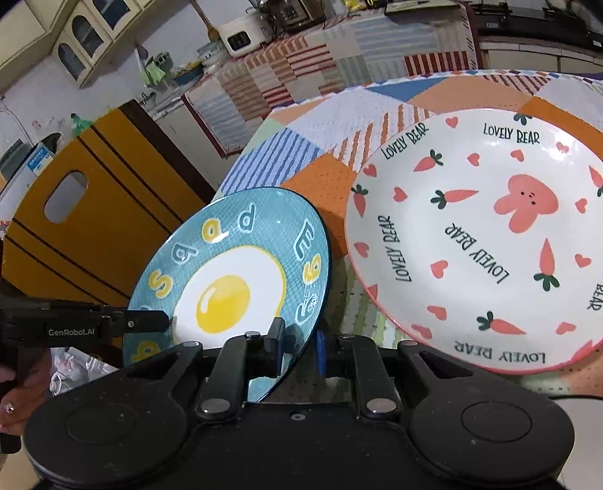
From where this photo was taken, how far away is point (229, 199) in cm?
25.4 cm
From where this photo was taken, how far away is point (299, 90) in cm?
105.6 cm
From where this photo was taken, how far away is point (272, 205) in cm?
22.4 cm
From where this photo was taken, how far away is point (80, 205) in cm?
35.6 cm
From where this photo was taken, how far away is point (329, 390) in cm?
14.9 cm
